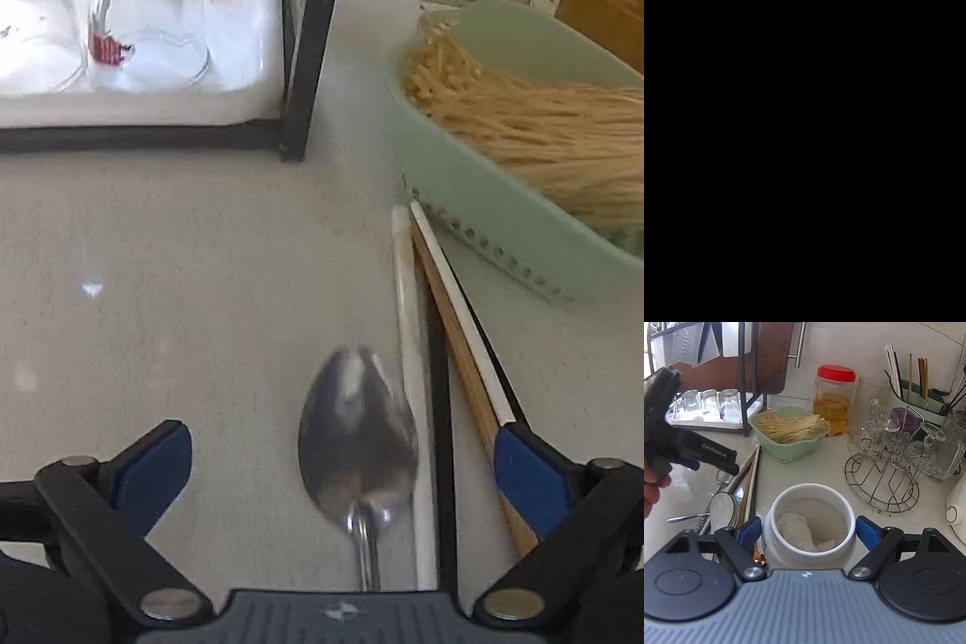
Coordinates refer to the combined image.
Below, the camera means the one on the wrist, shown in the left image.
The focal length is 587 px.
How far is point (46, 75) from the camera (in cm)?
23.5
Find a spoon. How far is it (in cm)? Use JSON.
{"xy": [359, 430], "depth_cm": 17.9}
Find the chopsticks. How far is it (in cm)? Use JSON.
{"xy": [451, 305], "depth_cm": 22.5}
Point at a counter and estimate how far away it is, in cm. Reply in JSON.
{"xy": [35, 290], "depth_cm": 19.9}
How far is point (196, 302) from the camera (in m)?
0.211
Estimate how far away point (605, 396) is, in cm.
22.3
